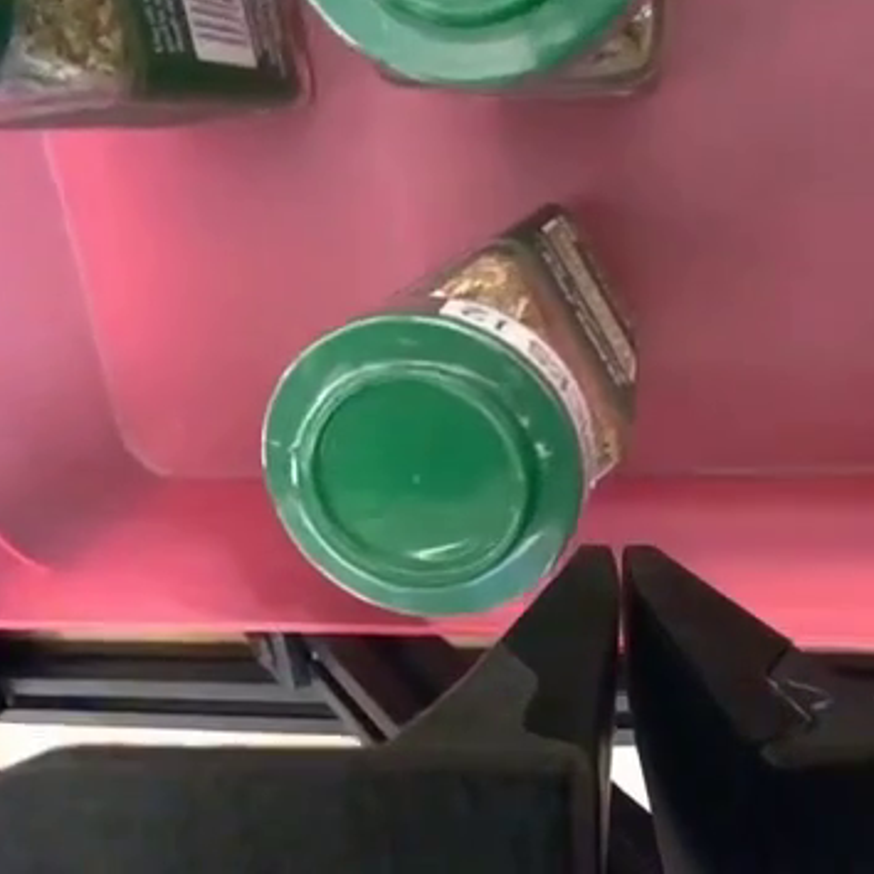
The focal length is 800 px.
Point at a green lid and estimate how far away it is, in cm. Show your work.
Pixel: (457, 35)
Edges: (341, 37), (606, 37)
Apparent size = 606 - 341 = 265 px
Physical size ≈ 3.0 cm
Distance from the camera = focal length · physical size / apparent size = 800 · 3.0 / 265 = 9.1 cm
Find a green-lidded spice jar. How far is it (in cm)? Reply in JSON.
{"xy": [448, 420], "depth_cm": 11.0}
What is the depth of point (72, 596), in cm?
19.6
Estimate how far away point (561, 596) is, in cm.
8.7
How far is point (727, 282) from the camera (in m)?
0.205
